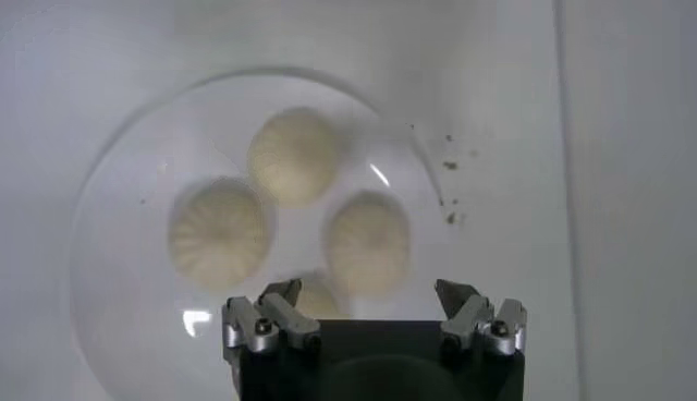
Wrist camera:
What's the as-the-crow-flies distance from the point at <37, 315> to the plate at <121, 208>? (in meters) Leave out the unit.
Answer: 0.103
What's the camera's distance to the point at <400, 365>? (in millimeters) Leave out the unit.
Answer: 134
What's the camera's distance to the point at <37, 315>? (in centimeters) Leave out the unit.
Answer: 27.6
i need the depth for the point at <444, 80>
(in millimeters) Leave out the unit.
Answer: 377
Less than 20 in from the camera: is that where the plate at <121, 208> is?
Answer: Yes.
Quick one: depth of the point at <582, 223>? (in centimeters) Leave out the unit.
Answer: 39.5
